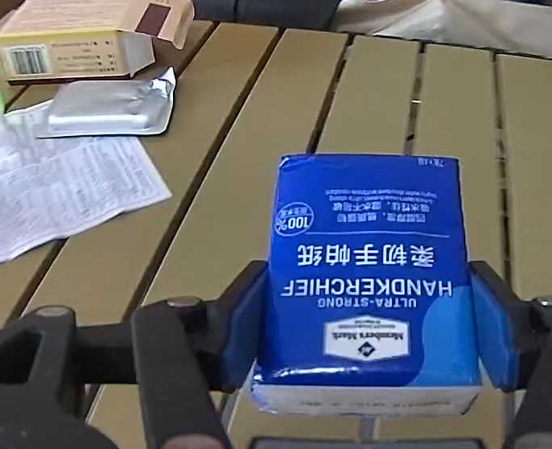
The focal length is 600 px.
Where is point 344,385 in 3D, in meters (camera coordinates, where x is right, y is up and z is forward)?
(0.014, -0.035, 0.127)

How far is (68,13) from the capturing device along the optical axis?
437 mm

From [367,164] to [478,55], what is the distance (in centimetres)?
34.4

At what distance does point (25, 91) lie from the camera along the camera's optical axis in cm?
44.1

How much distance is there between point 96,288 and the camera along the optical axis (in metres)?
0.30

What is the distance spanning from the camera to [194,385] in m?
0.08

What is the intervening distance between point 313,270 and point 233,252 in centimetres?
17.9

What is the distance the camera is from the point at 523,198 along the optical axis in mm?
334

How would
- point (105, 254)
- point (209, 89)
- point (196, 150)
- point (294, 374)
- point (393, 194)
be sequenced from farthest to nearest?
point (209, 89), point (196, 150), point (105, 254), point (393, 194), point (294, 374)

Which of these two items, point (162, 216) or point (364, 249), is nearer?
point (364, 249)

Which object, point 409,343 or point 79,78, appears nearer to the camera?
point 409,343

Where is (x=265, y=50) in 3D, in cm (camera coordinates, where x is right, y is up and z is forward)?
(-1.0, 13.9, 46.9)

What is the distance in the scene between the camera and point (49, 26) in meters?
0.42

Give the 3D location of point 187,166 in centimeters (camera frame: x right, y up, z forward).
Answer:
(-5.5, 3.5, 37.1)

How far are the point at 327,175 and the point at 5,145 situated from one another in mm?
294

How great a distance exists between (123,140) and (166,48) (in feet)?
0.41

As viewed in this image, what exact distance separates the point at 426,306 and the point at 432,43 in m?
0.40

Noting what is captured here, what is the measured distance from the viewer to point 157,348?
0.09m

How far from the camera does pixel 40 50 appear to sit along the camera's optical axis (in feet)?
1.40

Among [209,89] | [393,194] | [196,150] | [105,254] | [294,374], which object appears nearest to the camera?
[294,374]

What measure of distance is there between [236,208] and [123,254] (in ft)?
0.23

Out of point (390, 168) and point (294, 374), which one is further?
point (390, 168)

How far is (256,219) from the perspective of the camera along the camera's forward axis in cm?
33.6
